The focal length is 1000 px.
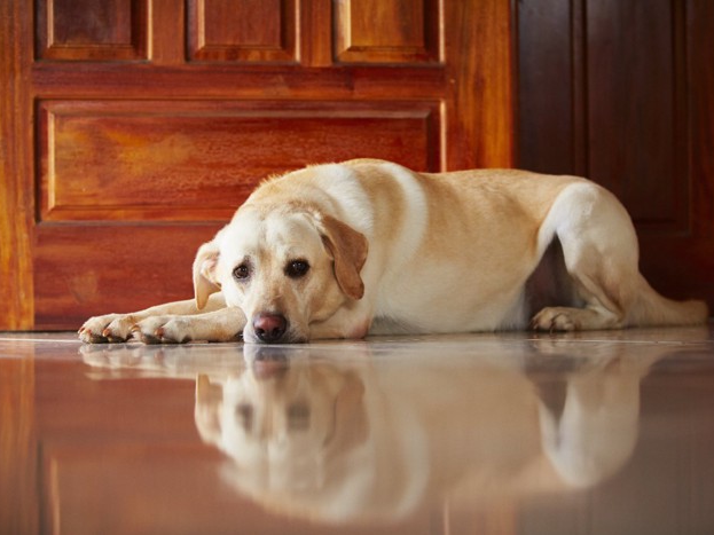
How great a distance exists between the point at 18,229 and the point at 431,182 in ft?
4.82

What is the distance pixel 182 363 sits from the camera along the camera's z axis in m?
1.97

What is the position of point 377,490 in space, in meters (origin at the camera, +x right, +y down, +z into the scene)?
(0.02, 0.17, 0.75)

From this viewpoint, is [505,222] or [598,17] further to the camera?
[598,17]

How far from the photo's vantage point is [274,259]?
2.69 metres

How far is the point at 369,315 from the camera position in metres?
3.02

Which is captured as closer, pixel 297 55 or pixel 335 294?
pixel 335 294

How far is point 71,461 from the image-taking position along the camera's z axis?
89 cm

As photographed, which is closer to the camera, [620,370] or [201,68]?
[620,370]

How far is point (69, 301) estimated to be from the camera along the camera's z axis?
3.56 m

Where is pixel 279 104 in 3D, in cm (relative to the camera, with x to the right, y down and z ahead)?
(-28, -59, 361)

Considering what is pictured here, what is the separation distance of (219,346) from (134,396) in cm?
107

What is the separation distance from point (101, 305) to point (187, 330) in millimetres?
1076

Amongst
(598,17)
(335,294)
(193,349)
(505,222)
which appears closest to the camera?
(193,349)

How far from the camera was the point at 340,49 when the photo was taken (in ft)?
11.9

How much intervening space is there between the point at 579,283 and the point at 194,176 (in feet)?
4.62

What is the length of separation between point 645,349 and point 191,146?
1.88 metres

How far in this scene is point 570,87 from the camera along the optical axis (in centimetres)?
437

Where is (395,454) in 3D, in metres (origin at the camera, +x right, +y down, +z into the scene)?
(0.04, 0.17, 0.90)

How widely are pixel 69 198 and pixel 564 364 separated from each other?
2.23 meters

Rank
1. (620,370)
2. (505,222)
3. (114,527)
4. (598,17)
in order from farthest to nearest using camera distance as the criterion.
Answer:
(598,17), (505,222), (620,370), (114,527)

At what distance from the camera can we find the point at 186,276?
3597 millimetres

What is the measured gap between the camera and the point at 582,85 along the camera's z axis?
4369 millimetres
